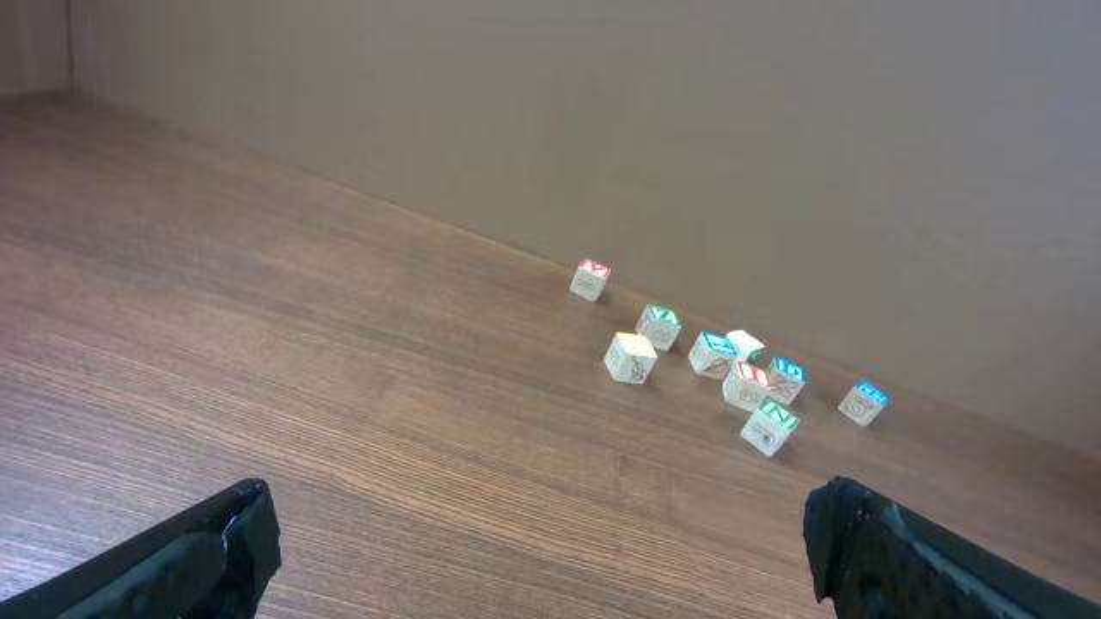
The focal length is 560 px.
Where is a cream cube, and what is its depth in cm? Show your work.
Pixel: (747, 386)
Endpoints: (727, 378), (768, 396)
Apparent size = √((768 - 727)² + (396 - 378)²) = 45 px
Actual size ≈ 3.7 cm
Depth = focal length · actual size / apparent size = 560 · 3.7 / 45 = 46.0 cm
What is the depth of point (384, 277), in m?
0.476
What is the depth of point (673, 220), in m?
0.600
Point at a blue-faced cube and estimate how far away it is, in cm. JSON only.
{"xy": [866, 401], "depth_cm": 54.3}
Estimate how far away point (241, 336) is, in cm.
35.7
